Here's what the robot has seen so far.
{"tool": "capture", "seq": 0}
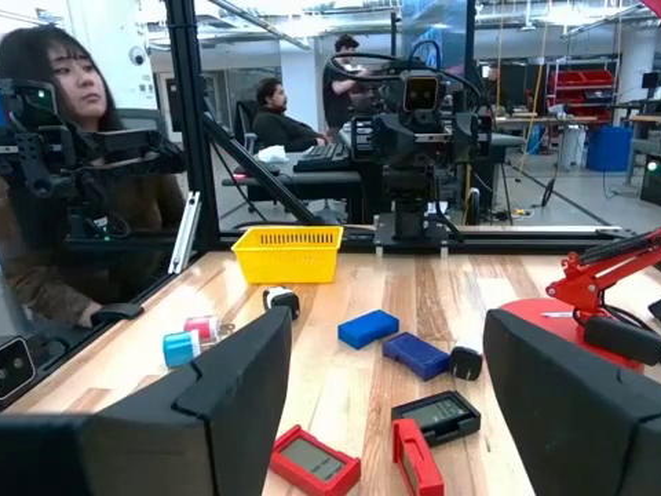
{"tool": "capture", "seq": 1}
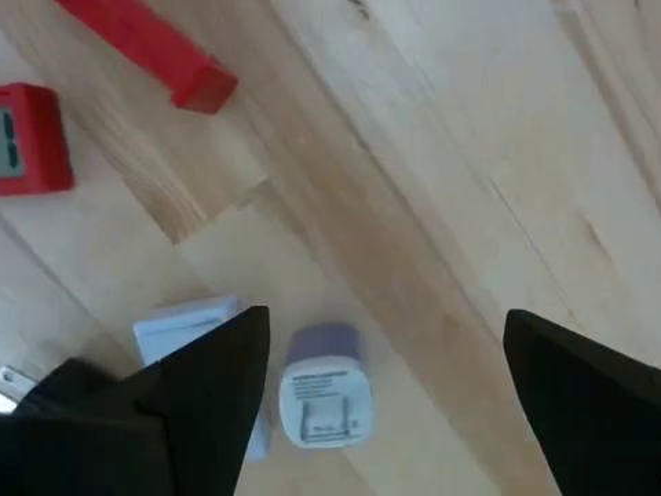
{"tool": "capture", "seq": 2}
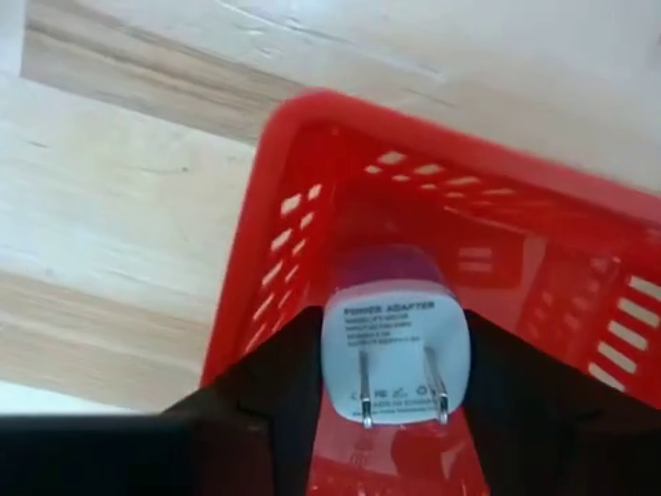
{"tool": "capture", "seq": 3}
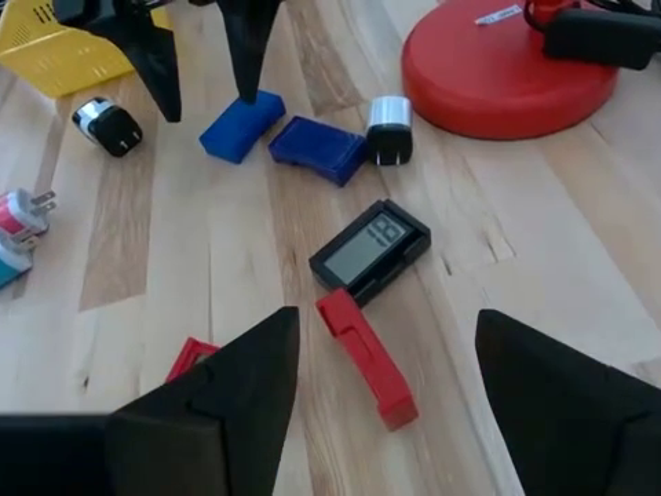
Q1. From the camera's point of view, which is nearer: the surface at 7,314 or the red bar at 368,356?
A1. The red bar at 368,356 is closer.

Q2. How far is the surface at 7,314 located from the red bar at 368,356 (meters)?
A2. About 0.25 meters.

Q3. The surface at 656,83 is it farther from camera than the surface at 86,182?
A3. no

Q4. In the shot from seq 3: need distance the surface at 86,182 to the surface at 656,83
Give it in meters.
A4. Around 0.42 meters.

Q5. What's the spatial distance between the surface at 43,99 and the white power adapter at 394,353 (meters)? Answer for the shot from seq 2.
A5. 0.11 meters

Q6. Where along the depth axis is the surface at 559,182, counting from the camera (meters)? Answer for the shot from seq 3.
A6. Depth: 0.26 meters.

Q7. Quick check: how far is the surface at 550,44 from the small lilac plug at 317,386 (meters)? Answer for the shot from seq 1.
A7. About 0.14 meters, straight-line.

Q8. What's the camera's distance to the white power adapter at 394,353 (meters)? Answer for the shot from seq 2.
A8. Roughly 0.08 meters.

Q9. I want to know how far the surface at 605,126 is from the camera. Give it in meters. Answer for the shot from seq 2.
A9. Maybe 0.12 meters.

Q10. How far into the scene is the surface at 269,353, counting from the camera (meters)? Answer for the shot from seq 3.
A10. Somewhere near 0.08 meters.

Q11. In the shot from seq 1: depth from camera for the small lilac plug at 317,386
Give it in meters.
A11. Roughly 0.14 meters from the viewpoint.

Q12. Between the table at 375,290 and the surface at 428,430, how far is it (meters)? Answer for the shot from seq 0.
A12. 0.30 meters

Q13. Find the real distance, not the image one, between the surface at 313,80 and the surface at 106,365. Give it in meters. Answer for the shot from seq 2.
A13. Somewhere around 0.10 meters.

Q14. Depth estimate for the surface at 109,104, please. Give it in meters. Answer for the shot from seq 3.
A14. Looks like 0.36 meters.

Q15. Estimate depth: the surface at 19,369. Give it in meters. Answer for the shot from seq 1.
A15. Depth: 0.18 meters.

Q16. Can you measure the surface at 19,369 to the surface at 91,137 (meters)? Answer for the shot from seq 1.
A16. Straight line: 0.10 meters.

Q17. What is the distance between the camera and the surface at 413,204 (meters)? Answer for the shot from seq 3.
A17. That's 0.28 meters.

